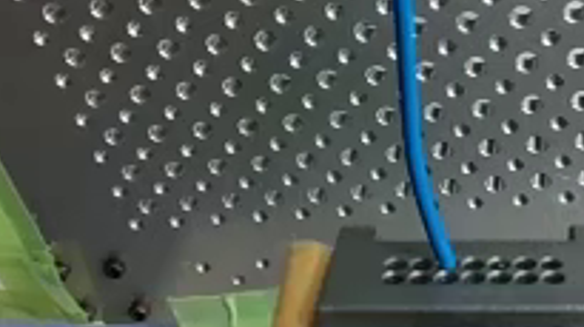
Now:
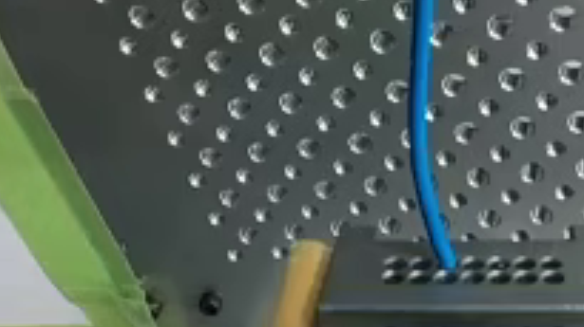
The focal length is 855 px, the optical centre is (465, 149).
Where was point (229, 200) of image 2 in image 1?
[131, 174]
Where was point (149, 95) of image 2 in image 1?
[60, 81]
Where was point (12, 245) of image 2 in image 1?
out of view
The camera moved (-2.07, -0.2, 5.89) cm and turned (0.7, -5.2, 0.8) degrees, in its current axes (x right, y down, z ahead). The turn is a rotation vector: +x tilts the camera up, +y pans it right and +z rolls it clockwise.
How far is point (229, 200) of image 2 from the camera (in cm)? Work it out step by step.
Match in image 1: (131, 174)
Lens distortion: small
Corrected for the turn = (131, 174) rotated by (-0.7, 5.2, -0.8) degrees = (218, 188)
Shift in y = 188 - 200 = -12 px
Pixels from centre = 188 - 149 = 39 px
Depth = (focal length × move down - pixels from centre × move ahead) / shift = (855 × (-0.2) - 39 × 5.89) / (-12) = (-171 - 229.71) / (-12) = -400.71 / (-12) = 33.4 cm
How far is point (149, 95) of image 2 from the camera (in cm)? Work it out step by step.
Match in image 1: (60, 81)
Lens distortion: small
Corrected for the turn = (60, 81) rotated by (-0.7, 5.2, -0.8) degrees = (151, 99)
Shift in y = 99 - 95 = 4 px, too small to triangulate
Depth ≈ 31.2 cm
